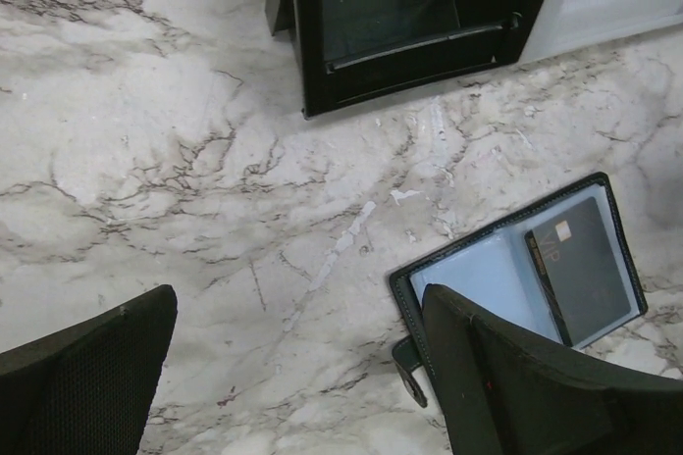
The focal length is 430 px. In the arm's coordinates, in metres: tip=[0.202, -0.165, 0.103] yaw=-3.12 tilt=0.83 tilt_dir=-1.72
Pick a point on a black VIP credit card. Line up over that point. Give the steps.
Black VIP credit card: at (571, 254)
Spot straight below the gripper: (274, 262)
Gap right in the picture ~ 0.183 m
Gap up in the picture ~ 0.002 m
Picture right, in the arm's axes = (cos(yaw), sin(yaw)) = (cos(-3.12), sin(-3.12)) = (-1.000, -0.022)
Picture up, in the arm's axes = (-sin(yaw), cos(yaw)) = (0.022, -1.000)
Move = gap right * picture right + gap up * picture up = 0.183 * (-1.000, -0.022) + 0.002 * (0.022, -1.000) = (-0.183, -0.006) m
Goal = tip + move = (0.202, -0.165) + (-0.183, -0.006) = (0.019, -0.171) m
Distance to move = sqrt((-0.183)**2 + (-0.006)**2) = 0.183 m
Lined up before moving (within 0.02 m)? 0.183 >= 0.02, so no
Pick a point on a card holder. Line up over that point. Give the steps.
Card holder: at (540, 267)
Spot straight below the gripper: (274, 262)
Gap right in the picture ~ 0.161 m
Gap up in the picture ~ -0.005 m
Picture right, in the arm's axes = (cos(yaw), sin(yaw)) = (cos(-3.12), sin(-3.12)) = (-1.000, -0.022)
Picture up, in the arm's axes = (-sin(yaw), cos(yaw)) = (0.022, -1.000)
Move = gap right * picture right + gap up * picture up = 0.161 * (-1.000, -0.022) + (-0.005) * (0.022, -1.000) = (-0.161, 0.001) m
Goal = tip + move = (0.202, -0.165) + (-0.161, 0.001) = (0.041, -0.164) m
Distance to move = sqrt((-0.161)**2 + 0.001**2) = 0.161 m
Lined up before moving (within 0.02 m)? 0.161 >= 0.02, so no
